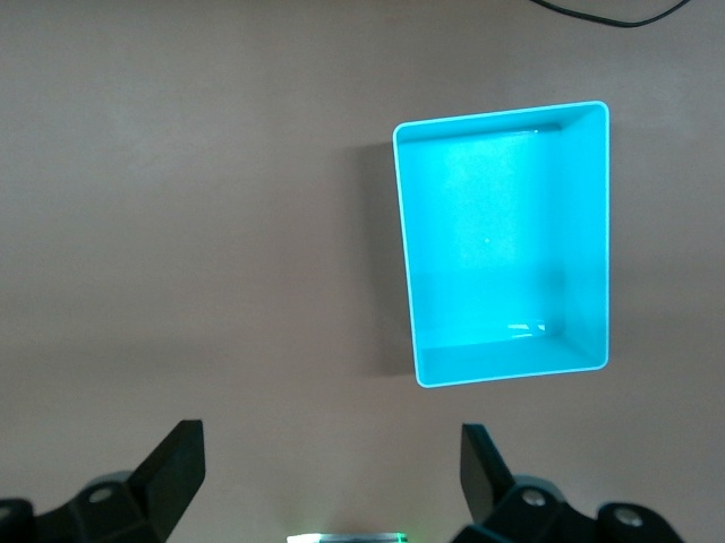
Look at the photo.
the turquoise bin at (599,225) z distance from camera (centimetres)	52.1
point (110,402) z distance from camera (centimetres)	66.8
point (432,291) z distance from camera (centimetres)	62.8
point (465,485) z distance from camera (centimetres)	14.2
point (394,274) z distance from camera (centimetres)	62.4
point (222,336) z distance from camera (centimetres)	64.5
